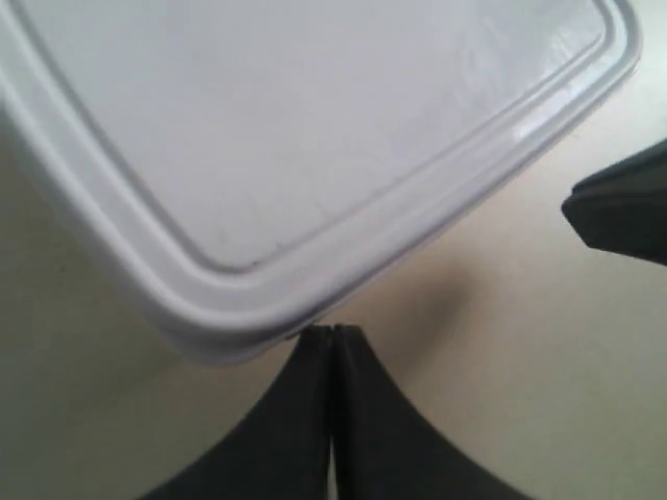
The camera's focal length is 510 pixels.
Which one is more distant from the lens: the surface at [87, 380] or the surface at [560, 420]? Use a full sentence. Of the surface at [87, 380] and the surface at [560, 420], the more distant from the viewpoint is the surface at [560, 420].
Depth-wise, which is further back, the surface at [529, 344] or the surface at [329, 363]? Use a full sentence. Measured from the camera, the farther of the surface at [529, 344] and the surface at [329, 363] is the surface at [529, 344].
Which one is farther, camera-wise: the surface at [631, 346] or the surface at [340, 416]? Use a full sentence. Of the surface at [631, 346] and the surface at [340, 416], the one farther from the camera is the surface at [631, 346].
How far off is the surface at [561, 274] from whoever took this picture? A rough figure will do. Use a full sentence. From where the picture was taken, the surface at [561, 274] is about 21 cm away.
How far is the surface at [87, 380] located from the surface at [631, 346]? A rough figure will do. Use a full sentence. The distance separating the surface at [87, 380] and the surface at [631, 346] is roughly 20 cm.
